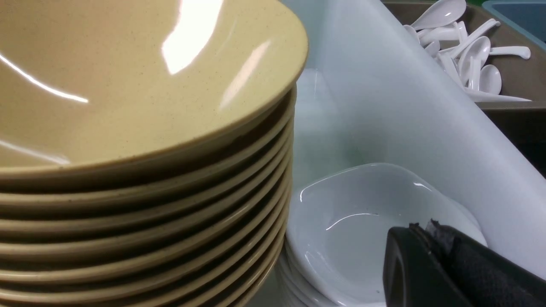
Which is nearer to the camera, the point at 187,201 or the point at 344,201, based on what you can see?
the point at 187,201

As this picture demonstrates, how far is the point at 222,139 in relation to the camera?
155mm

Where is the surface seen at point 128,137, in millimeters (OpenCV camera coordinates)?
(-99, -14, 262)

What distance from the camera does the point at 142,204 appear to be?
147 mm

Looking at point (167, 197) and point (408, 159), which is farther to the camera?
point (408, 159)

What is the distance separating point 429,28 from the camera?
0.615 metres

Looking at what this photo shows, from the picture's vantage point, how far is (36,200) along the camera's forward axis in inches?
4.94

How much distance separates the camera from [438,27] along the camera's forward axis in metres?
0.612

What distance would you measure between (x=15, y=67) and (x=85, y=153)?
7.5 centimetres

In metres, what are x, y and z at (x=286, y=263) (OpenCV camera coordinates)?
(0.008, 0.072, 0.264)

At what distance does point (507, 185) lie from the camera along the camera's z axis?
9.96 inches

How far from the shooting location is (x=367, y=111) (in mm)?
445

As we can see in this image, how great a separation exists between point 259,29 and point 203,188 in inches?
5.24

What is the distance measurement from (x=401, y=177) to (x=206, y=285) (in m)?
0.189

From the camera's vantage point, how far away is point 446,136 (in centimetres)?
31.1

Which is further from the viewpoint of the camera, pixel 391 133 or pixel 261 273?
pixel 391 133

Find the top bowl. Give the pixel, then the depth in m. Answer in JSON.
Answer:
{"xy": [127, 76], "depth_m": 0.285}
